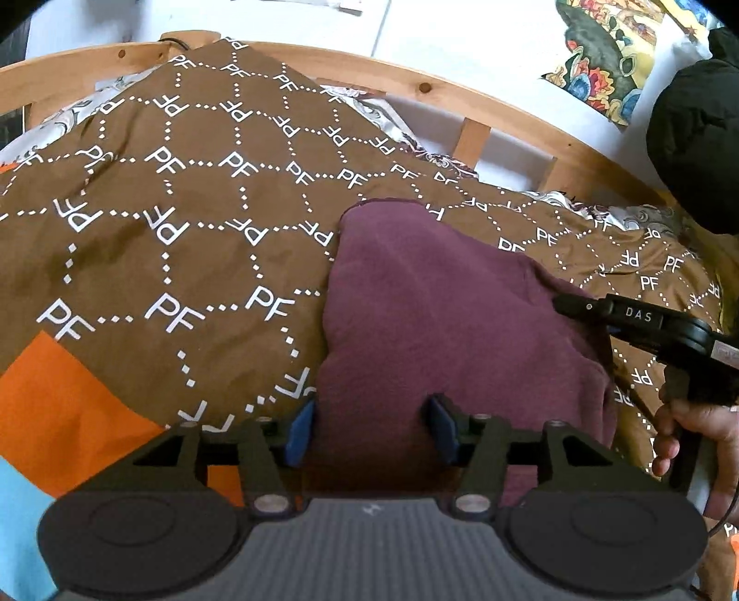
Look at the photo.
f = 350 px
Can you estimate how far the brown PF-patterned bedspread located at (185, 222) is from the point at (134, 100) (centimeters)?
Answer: 15.3
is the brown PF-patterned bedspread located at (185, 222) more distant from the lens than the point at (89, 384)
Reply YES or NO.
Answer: YES
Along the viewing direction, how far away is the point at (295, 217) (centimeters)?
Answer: 30.6
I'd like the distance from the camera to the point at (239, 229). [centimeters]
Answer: 25.7
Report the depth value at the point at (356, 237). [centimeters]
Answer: 25.9
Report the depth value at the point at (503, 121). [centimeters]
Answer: 49.2
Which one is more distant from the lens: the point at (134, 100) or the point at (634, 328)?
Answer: point at (134, 100)
